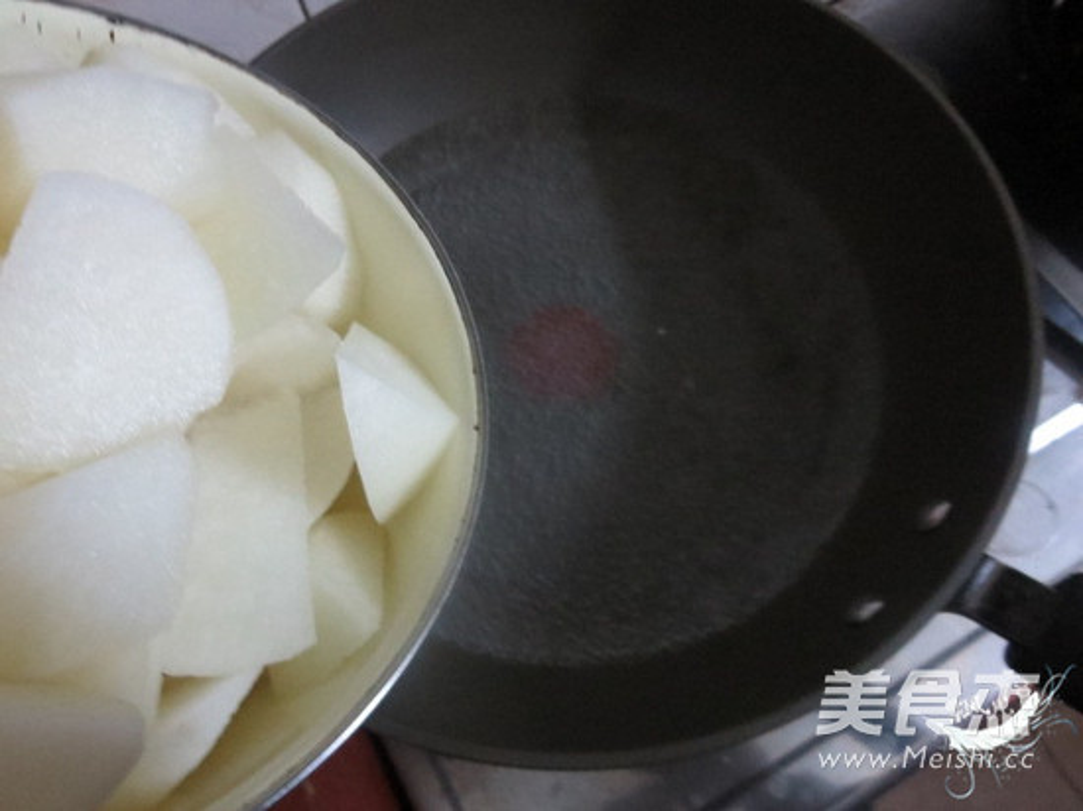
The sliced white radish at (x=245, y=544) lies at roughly 277 mm from the camera.
